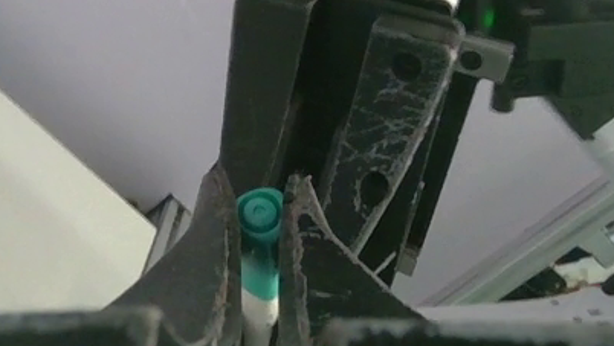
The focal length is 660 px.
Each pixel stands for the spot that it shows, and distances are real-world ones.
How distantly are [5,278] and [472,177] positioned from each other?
48.6 centimetres

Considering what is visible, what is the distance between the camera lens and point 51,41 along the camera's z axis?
2.027 feet

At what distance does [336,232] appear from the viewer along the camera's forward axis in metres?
0.187

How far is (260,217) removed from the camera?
0.397 ft

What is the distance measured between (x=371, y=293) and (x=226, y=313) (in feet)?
0.063

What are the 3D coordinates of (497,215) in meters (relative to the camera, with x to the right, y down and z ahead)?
(0.210, 0.046, 0.747)

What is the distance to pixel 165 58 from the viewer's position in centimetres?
63.0

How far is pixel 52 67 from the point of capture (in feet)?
2.061

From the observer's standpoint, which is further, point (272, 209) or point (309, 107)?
point (309, 107)

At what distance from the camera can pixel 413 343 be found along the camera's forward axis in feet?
0.114

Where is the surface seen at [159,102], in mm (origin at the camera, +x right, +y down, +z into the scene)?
(-149, -71, 649)

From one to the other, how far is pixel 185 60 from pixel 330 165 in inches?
18.77

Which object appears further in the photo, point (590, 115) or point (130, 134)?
point (130, 134)

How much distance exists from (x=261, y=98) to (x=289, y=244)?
0.284 ft

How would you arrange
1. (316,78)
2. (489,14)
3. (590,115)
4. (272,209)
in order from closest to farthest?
(272,209) < (316,78) < (489,14) < (590,115)

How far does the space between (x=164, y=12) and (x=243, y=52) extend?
463mm

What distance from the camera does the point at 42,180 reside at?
20.60 inches

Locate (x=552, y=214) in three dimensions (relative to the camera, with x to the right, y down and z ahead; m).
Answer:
(0.268, 0.044, 0.742)

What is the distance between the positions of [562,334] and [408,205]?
0.495 ft

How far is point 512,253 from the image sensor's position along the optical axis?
2.429 ft

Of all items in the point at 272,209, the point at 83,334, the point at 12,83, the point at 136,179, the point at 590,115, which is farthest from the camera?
the point at 136,179

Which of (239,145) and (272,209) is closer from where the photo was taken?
(272,209)

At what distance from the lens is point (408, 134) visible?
0.180 meters
